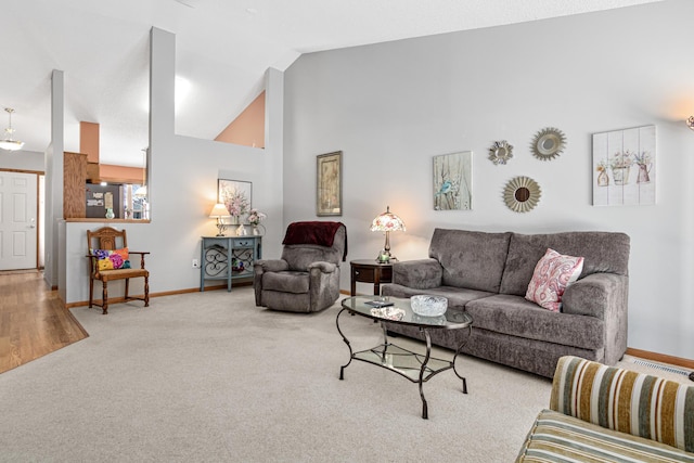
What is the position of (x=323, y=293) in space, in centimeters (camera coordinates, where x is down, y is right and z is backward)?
(68, -26, -411)

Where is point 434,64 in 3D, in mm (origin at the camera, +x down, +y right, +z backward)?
(-1858, 971, -4168)

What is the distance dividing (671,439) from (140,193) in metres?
8.15

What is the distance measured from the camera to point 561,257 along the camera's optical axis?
2.75 m

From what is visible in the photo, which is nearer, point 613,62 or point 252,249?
point 613,62

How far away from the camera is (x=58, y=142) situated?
5.30 metres

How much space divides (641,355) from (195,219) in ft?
17.1

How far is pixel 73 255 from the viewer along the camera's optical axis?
4.38 meters

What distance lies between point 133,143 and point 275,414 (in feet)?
25.3

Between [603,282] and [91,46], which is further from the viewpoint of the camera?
[91,46]

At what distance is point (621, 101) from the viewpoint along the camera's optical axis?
2.97m

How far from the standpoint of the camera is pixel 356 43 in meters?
4.94

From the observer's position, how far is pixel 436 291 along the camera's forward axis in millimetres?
3232

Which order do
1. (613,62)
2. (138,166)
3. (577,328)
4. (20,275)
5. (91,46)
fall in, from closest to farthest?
(577,328) → (613,62) → (91,46) → (20,275) → (138,166)

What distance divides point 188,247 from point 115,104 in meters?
2.96

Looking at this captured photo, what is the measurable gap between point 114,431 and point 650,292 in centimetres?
364

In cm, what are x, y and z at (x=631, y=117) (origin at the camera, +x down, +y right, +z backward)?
(-89, 222, -293)

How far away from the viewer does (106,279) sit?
13.3 ft

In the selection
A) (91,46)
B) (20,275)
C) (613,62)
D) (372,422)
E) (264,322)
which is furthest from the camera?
(20,275)

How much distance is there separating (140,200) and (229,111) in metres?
4.16

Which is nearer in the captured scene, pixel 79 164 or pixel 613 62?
pixel 613 62

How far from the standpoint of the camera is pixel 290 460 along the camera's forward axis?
1604 mm

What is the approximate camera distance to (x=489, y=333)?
2.65 m
